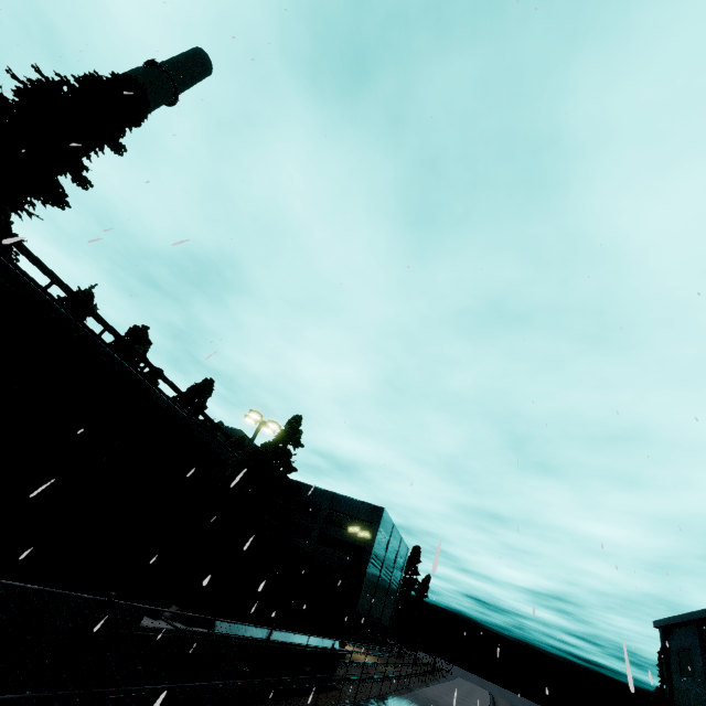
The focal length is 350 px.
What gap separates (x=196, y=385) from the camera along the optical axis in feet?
112

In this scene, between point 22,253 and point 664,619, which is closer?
point 22,253

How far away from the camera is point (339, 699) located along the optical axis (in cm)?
1377

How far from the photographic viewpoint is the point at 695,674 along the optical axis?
1537 inches

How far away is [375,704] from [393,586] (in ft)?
162

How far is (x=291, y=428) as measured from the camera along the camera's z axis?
3058 centimetres

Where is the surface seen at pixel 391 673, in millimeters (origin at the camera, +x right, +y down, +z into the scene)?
(3154, 26554, 29250)

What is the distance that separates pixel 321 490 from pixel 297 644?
140ft

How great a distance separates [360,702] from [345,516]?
3428cm

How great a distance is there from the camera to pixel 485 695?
50562 mm

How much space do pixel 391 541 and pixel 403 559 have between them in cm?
1390

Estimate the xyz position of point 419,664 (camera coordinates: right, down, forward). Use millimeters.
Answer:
(9654, 45079, 51062)

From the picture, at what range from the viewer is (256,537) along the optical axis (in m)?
10.1

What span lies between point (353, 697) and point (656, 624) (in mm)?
54263

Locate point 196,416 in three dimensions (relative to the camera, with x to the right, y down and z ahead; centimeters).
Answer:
(-1506, 612, 3406)

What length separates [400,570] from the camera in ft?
210

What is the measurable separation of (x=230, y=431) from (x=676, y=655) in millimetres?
61457

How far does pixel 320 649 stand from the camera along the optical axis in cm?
1407

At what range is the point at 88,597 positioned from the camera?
4.74m

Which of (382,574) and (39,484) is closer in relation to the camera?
(39,484)
